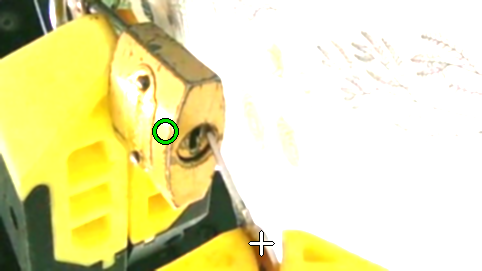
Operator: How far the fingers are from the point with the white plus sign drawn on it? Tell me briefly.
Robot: Close to 1.2 cm.
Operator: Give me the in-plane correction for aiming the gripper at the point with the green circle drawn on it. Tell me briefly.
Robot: Translate 1.9 cm left and 1.8 cm up.
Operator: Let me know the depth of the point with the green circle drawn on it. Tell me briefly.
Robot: Its depth is about 10.0 cm.
